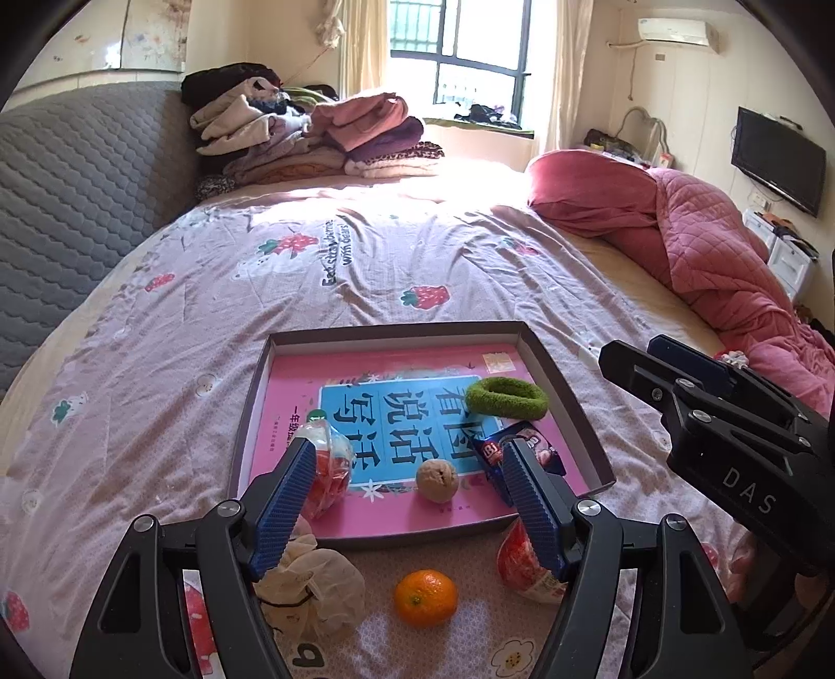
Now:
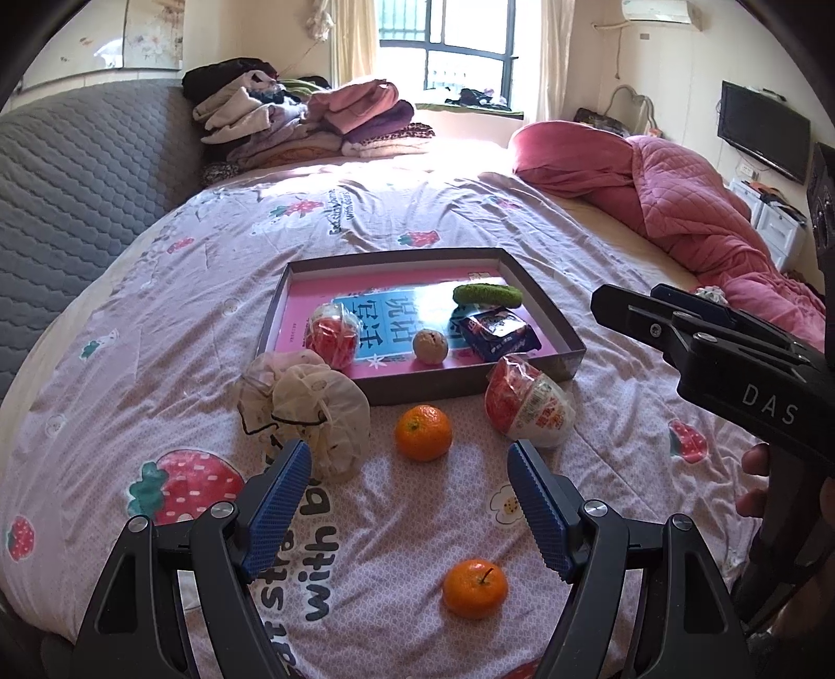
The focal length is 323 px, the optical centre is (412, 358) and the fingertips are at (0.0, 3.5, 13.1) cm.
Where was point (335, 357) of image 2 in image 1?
[322, 502]
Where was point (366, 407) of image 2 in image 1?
[360, 582]
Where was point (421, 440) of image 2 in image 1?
[424, 616]
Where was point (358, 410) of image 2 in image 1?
[351, 588]
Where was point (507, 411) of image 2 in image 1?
[522, 582]
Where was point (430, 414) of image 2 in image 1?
[434, 586]
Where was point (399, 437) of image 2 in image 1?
[398, 606]
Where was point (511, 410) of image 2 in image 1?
[527, 582]
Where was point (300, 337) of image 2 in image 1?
[282, 444]
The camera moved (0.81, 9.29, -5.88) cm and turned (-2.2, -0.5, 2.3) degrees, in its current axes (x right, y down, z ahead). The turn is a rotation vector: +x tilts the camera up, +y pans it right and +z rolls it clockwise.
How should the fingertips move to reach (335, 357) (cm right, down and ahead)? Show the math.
In image 1: (322, 502)
Lens distortion: too large to triangulate
Estimated depth ≈ 26.1 cm
Right of the camera ≈ -6.4 cm
Down from the camera ≈ -0.1 cm
Offset = (right, down, depth) - fingertips = (-6.4, -0.1, 26.1) - (0.0, 3.5, 13.1) = (-6.4, -3.6, 13.0) cm
Between the fingers? no
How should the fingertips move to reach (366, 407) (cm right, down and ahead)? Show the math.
In image 1: (360, 582)
Lens distortion: too large to triangulate
Estimated depth ≈ 21.9 cm
Right of the camera = (x - centre x) × depth / focal length = (366 - 412) × 21.9 / 323 = -3.1 cm
Down from the camera = (y - centre y) × depth / focal length = (407 - 358) × 21.9 / 323 = 3.3 cm
Offset = (right, down, depth) - fingertips = (-3.1, 3.3, 21.9) - (0.0, 3.5, 13.1) = (-3.1, -0.2, 8.8) cm
Between the fingers? no
